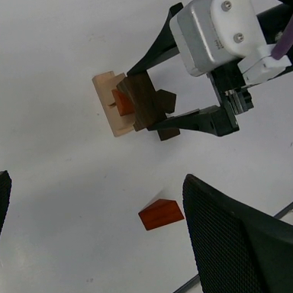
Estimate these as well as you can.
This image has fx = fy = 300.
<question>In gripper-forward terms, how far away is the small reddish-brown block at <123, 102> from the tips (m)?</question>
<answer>0.194 metres</answer>
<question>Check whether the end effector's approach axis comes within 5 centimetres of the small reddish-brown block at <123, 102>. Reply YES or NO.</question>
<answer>NO</answer>
